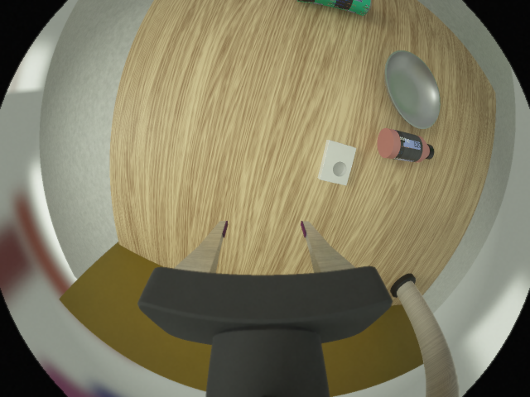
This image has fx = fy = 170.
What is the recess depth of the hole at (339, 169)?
1.3 centimeters
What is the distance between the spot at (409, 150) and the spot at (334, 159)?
13.4 centimeters
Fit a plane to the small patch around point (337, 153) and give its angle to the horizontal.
0 deg
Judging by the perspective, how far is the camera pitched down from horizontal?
69 deg
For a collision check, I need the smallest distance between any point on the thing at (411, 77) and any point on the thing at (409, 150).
1.3 centimeters
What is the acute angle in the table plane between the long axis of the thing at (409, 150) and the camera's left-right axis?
1 deg
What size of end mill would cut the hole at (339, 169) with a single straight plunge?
2.5 centimeters
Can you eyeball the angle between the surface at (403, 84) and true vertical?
90 deg
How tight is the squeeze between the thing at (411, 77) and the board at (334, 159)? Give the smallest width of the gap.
10.2 centimeters
